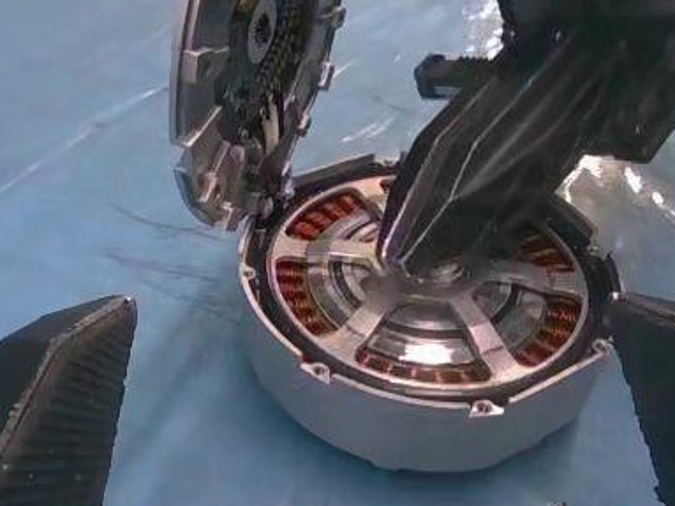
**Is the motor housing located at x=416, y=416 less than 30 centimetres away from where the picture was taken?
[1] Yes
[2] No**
[1]

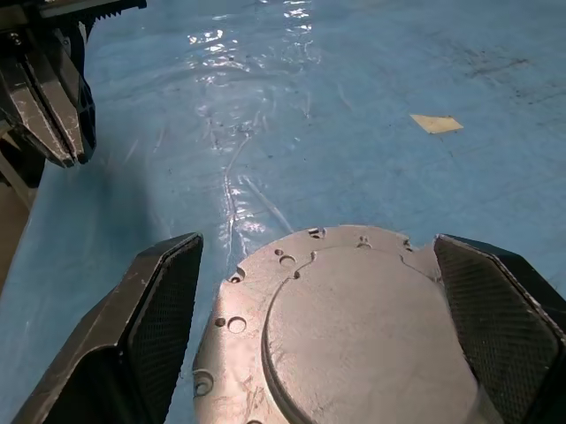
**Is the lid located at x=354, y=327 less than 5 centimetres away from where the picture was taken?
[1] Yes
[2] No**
[2]

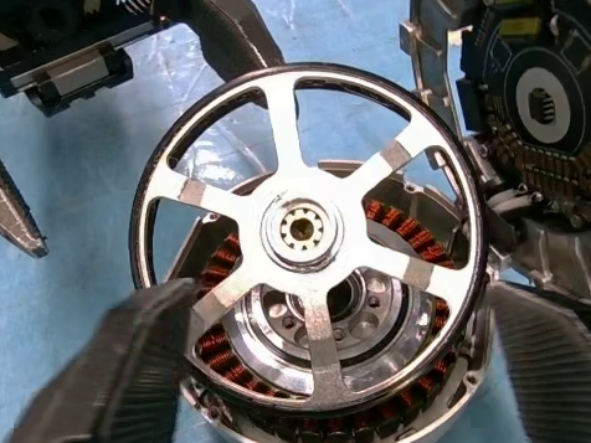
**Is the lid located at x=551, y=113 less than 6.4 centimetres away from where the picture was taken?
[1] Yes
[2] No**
[2]

